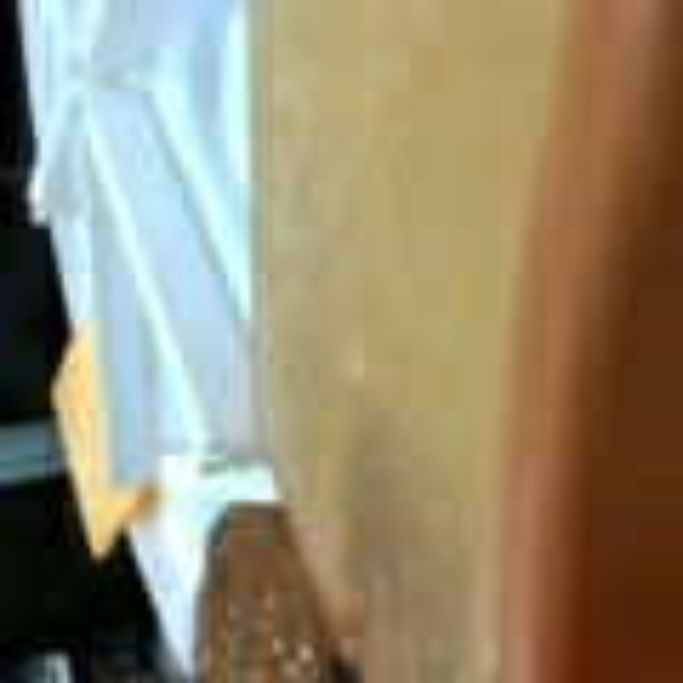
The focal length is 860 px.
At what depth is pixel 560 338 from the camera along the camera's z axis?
1.40 inches

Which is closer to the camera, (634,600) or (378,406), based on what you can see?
(634,600)

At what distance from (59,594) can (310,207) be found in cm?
81.7

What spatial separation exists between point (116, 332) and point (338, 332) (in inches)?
4.84

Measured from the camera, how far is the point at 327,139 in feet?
0.229

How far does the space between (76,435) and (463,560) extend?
0.784ft

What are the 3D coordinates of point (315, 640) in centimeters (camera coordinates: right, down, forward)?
(-0.8, 4.1, 13.2)

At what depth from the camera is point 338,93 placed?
6.5 centimetres

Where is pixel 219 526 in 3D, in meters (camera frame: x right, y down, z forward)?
(-0.031, 0.032, 0.176)

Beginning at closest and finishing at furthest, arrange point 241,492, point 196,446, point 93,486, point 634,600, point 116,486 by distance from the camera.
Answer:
point 634,600
point 196,446
point 241,492
point 116,486
point 93,486

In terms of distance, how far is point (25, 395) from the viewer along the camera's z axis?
70.6cm

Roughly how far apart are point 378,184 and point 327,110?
0.59 inches

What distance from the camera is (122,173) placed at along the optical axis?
14.6 centimetres

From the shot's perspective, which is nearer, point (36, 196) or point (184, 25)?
point (184, 25)

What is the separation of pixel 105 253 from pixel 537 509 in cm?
15.2

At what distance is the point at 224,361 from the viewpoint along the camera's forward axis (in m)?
0.127

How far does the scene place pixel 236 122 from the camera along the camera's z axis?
0.144 meters

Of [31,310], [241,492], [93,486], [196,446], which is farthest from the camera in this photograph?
[31,310]

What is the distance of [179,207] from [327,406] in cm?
7.9

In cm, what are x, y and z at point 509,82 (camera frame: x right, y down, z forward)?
(0.6, -1.2, 3.8)

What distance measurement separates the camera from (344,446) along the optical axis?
0.073 meters

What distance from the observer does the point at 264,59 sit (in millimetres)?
94

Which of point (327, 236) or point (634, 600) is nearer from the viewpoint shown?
point (634, 600)
